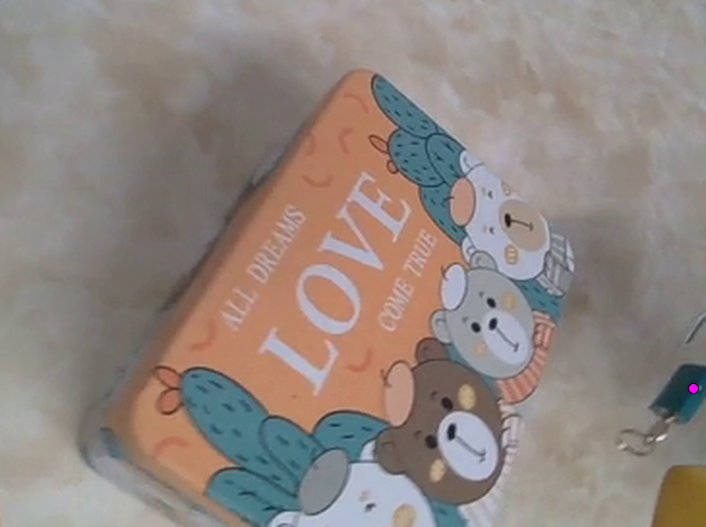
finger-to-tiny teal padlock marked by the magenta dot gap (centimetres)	27.6
